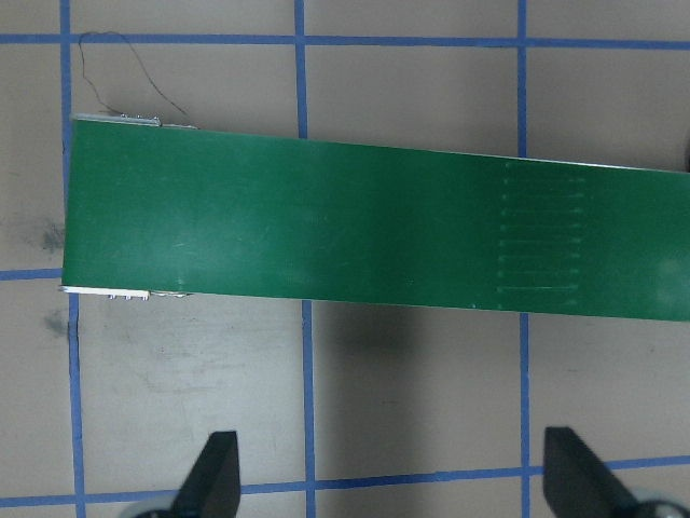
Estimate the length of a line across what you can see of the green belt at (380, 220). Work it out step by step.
Physical span ≈ 14.6 cm
Edge pixels: (375, 302), (385, 148)
Apparent span = sqrt((385 - 375)^2 + (302 - 148)^2) = 154 px
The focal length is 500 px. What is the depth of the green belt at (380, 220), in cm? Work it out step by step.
Distance from the camera = focal length * physical span / apparent span = 500 * 14.6 / 154 = 47.4 cm
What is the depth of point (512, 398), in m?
0.559
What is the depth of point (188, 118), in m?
0.525
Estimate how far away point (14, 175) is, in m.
0.512
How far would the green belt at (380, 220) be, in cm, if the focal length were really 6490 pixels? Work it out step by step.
Distance from the camera = focal length * physical span / apparent span = 6490 * 14.6 / 154 = 615.3 cm
